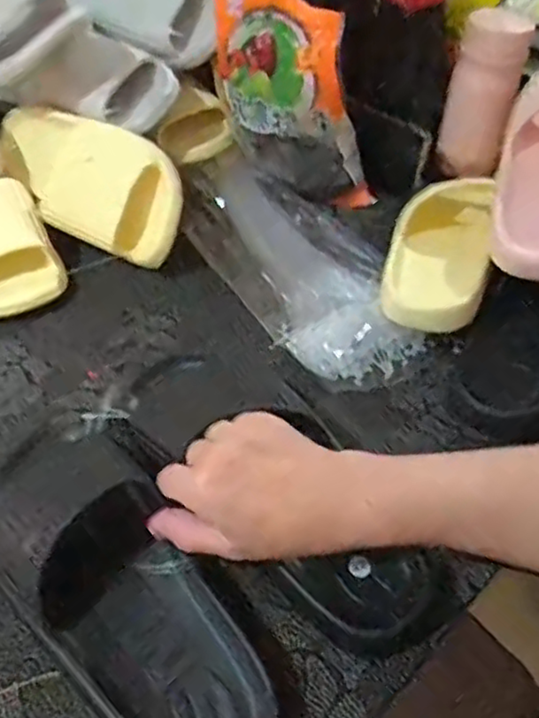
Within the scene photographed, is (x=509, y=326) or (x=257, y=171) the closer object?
(x=509, y=326)

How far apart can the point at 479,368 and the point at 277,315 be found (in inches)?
6.88

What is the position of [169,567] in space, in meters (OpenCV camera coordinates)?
(-0.062, 0.130, 0.429)

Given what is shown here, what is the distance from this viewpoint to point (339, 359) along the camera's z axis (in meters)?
0.551

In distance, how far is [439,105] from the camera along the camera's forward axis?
72.1 centimetres

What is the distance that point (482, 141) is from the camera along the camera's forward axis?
2.284 ft

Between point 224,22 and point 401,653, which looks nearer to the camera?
point 401,653

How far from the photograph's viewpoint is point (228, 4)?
66.9 centimetres

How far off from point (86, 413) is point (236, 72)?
1.210ft

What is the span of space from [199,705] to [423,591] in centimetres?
14.8

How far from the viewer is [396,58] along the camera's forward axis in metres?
0.674

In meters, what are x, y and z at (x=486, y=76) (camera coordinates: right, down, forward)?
(0.215, -0.278, 0.681)

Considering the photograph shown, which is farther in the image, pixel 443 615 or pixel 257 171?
pixel 257 171

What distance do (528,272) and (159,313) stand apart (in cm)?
30.9

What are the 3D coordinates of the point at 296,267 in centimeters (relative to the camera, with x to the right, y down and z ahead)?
(2.5, -8.4, 63.5)

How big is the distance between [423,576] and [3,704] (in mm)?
259

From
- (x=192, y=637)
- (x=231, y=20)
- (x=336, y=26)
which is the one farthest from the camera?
(x=231, y=20)

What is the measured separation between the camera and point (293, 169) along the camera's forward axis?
0.705m

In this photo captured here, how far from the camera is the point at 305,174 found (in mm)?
710

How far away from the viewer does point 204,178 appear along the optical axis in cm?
71.7

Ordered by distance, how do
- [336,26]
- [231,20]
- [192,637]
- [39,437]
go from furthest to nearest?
[231,20] > [336,26] > [39,437] > [192,637]

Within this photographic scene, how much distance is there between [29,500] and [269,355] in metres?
0.204

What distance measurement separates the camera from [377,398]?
21.15 inches
